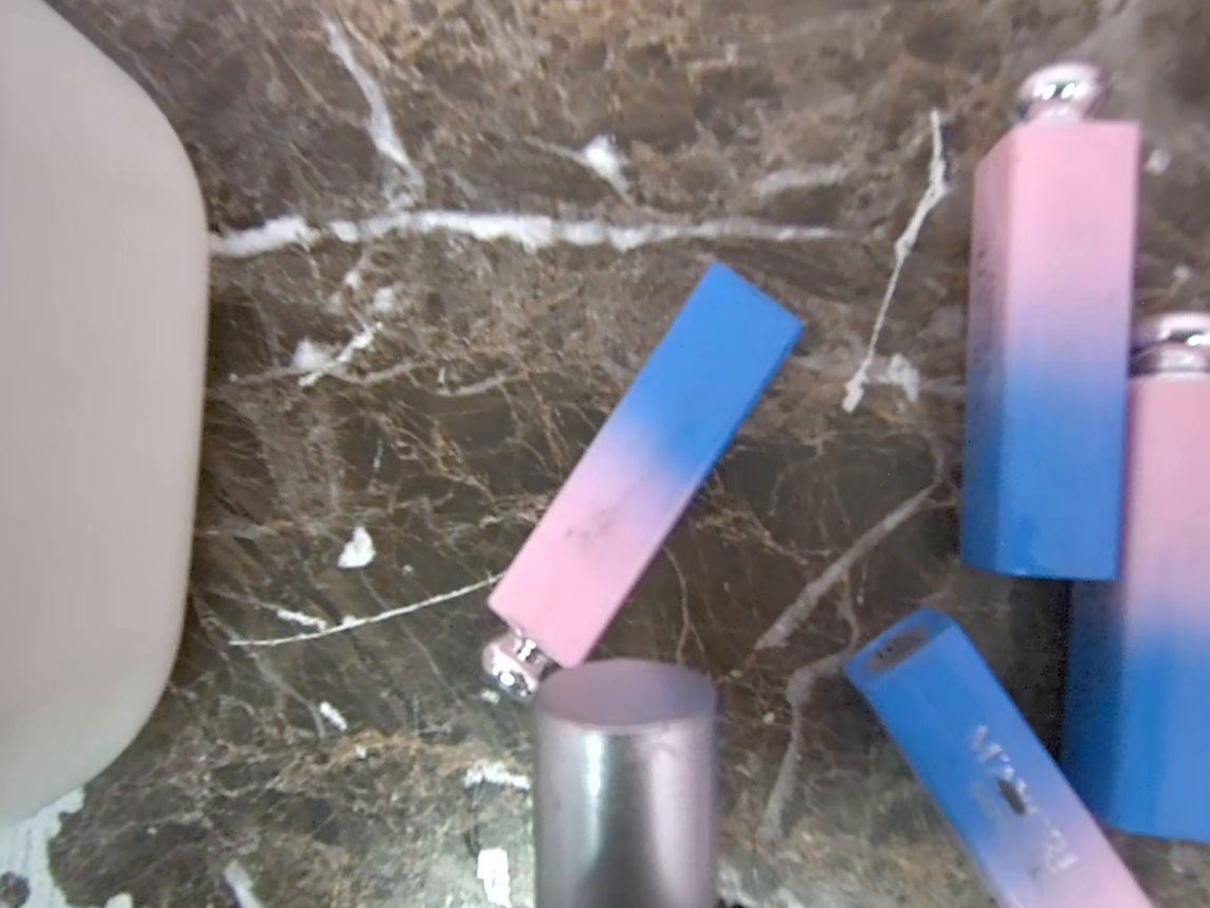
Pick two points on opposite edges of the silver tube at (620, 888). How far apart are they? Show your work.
True size ~ 2.0 cm
Opposite edges: (537, 889), (716, 887)
Apparent size = sqrt((716 - 537)**2 + (889 - 887)**2) = 179 px
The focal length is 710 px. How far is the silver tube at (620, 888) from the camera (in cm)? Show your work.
Depth = focal length * true size / apparent size = 710 * 2.0 / 179 = 7.9 cm
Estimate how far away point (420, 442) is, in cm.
14.8
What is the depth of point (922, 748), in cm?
11.8
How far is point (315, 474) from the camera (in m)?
0.150
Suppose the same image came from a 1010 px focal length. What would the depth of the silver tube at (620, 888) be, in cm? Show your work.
Depth = focal length * true size / apparent size = 1010 * 2.0 / 179 = 11.3 cm
